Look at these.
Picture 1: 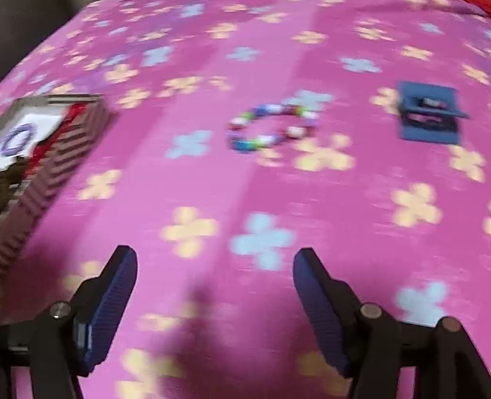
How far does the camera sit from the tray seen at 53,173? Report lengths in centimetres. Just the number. 23.7
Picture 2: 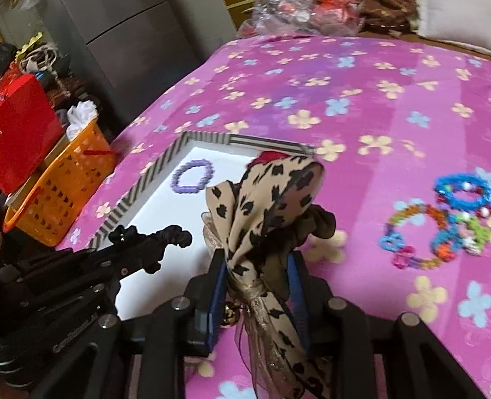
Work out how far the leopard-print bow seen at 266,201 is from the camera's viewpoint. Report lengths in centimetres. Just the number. 10.3
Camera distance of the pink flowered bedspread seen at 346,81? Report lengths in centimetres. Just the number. 38.3
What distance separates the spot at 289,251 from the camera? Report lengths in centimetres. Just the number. 11.9
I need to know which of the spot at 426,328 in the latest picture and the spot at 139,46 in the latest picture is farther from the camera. spot at 139,46 in the latest picture
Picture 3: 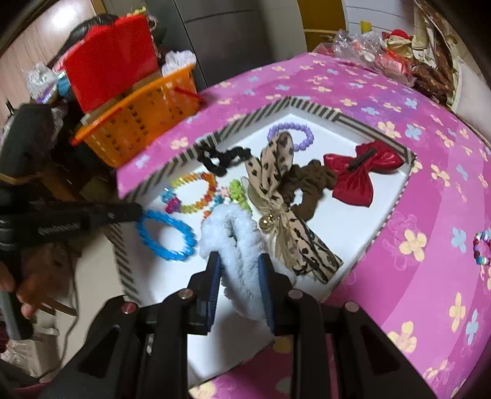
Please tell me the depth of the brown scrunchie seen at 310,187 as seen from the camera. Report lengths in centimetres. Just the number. 16.7
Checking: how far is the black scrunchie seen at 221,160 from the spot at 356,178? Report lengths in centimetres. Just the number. 16.1
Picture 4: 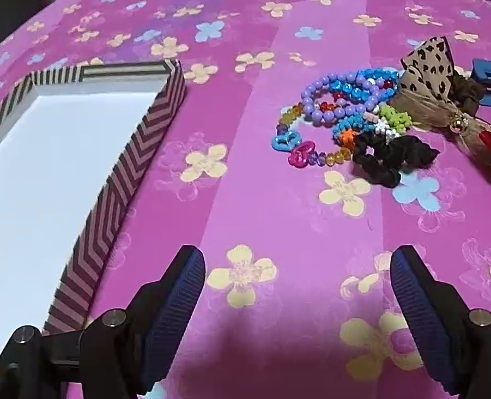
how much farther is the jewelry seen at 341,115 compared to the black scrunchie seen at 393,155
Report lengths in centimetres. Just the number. 3.3
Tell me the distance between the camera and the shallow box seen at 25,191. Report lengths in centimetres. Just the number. 26.2
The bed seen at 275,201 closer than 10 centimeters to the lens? no
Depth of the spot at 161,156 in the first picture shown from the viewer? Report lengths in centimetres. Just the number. 25.5
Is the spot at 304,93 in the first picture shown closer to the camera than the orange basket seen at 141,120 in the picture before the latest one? yes
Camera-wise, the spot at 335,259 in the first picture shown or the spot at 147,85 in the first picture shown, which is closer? spot at 335,259 in the first picture shown
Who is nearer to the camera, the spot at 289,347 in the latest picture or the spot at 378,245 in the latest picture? spot at 289,347 in the latest picture
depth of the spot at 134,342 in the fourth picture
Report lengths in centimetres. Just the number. 7.5
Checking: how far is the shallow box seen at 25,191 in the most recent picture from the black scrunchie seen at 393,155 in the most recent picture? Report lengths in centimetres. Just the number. 31.3
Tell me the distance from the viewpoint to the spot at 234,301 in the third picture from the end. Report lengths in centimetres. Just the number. 11.3
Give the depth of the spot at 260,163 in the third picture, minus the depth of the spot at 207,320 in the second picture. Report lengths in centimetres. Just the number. 10.2
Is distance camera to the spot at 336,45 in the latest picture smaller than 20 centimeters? no
